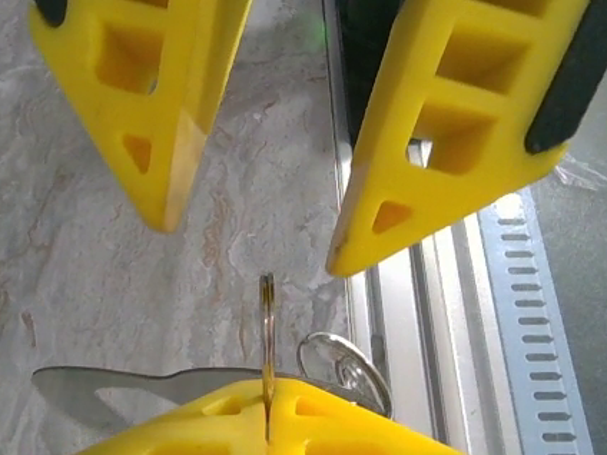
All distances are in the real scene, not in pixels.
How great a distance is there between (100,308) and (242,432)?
29.4 cm

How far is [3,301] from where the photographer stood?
0.338 meters

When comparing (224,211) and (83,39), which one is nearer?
(83,39)

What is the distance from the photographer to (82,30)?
0.260ft

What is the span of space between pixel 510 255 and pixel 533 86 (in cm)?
31.3

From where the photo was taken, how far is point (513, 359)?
1.141 feet

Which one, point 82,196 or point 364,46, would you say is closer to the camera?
point 82,196

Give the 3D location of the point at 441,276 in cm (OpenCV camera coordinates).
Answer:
(8.6, 3.1, 36.5)

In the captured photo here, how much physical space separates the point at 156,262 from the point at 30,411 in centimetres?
11.3

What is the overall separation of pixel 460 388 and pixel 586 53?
0.953 ft

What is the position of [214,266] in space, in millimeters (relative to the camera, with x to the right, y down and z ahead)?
(-58, 25, 357)

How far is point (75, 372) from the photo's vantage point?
1.069 feet

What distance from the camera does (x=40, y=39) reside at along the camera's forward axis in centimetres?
8.0

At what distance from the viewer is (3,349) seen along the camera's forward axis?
0.327 m

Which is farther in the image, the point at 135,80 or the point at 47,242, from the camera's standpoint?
the point at 47,242

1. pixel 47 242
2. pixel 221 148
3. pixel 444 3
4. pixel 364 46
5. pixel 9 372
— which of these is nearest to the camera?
pixel 444 3

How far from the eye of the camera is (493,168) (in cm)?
8.4

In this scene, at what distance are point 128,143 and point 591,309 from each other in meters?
0.351

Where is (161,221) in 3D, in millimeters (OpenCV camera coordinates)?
(-23, -1, 89)

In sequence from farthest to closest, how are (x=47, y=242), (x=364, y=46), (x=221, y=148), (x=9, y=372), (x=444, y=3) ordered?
(x=364, y=46) > (x=221, y=148) > (x=47, y=242) > (x=9, y=372) > (x=444, y=3)

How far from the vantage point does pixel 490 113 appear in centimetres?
8.1

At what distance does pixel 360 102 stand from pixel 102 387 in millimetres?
257

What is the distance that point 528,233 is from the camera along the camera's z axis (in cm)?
38.1
